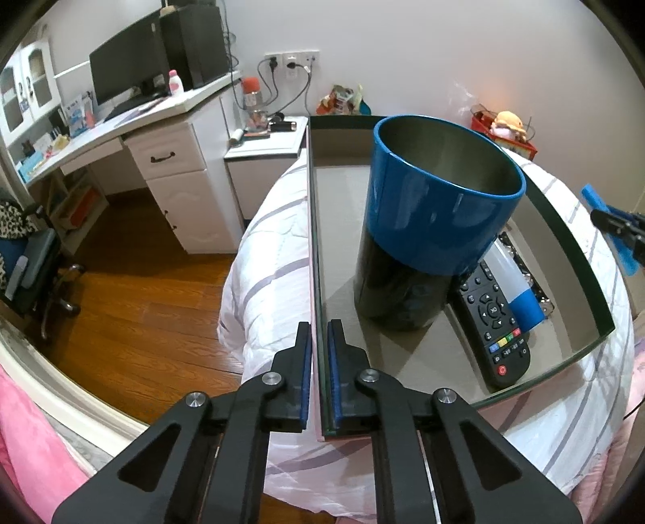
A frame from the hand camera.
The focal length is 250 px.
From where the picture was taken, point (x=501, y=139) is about 77.1 cm away.
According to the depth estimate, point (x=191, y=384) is 73.9 cm from the camera.
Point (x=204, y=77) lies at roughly 64.8 cm from the camera.
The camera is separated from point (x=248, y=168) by 89.1 cm.
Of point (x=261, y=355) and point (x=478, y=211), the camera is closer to point (x=478, y=211).
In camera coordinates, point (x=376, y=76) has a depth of 84.3 cm.
